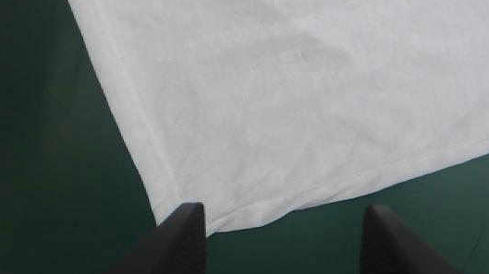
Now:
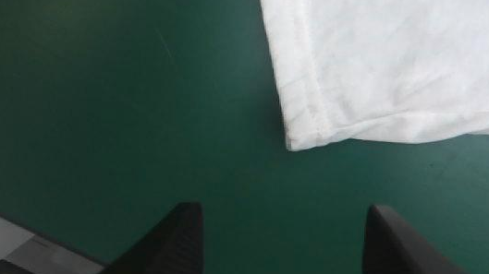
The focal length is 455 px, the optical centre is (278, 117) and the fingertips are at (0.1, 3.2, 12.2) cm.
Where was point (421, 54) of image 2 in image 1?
[248, 161]
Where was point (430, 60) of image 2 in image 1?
[255, 163]
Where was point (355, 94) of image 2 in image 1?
[209, 201]
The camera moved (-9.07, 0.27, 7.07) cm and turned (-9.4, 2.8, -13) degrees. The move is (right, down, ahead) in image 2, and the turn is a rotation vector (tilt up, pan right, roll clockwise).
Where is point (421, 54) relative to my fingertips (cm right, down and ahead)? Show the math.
Same point in image 1: (248, 161)
Lens distortion: small
Corrected for the turn = (248, 161) rotated by (9.4, -2.8, 13) degrees = (225, 76)
Disparity in x = 225 − 421 = -196 px
Pixels from centre = 225 − 278 = -53 px
Depth = (focal length × move right − pixels from centre × move ahead) ÷ disparity = (455 × (-9.07) − (-53) × 7.07) ÷ (-196) = (-4126.85 − (-374.71)) ÷ (-196) = -3752.14 ÷ (-196) = 19.1 cm
Right of the camera = (x − centre x) × depth ÷ focal length = (421 − 278) × 19.1 ÷ 455 = 6.0 cm
Down from the camera = (y − centre y) × depth ÷ focal length = (54 − 117) × 19.1 ÷ 455 = -2.6 cm
Offset = (right, down, depth) − fingertips = (6.0, -2.6, 19.1) − (0.1, 3.2, 12.2) = (5.9, -5.8, 6.9) cm
Between the fingers? no
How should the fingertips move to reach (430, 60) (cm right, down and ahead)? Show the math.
Same point in image 1: (255, 163)
Lens distortion: small
Corrected for the turn = (255, 163) rotated by (9.4, -2.8, 13) degrees = (232, 80)
Disparity in x = 232 − 430 = -198 px
Pixels from centre = 232 − 278 = -46 px
Depth = (focal length × move right − pixels from centre × move ahead) ÷ disparity = (455 × (-9.07) − (-46) × 7.07) ÷ (-198) = (-4126.85 − (-325.22)) ÷ (-198) = -3801.63 ÷ (-198) = 19.2 cm
Right of the camera = (x − centre x) × depth ÷ focal length = (430 − 278) × 19.2 ÷ 455 = 6.4 cm
Down from the camera = (y − centre y) × depth ÷ focal length = (60 − 117) × 19.2 ÷ 455 = -2.4 cm
Offset = (right, down, depth) − fingertips = (6.4, -2.4, 19.2) − (0.1, 3.2, 12.2) = (6.3, -5.6, 7.0) cm
Between the fingers? no
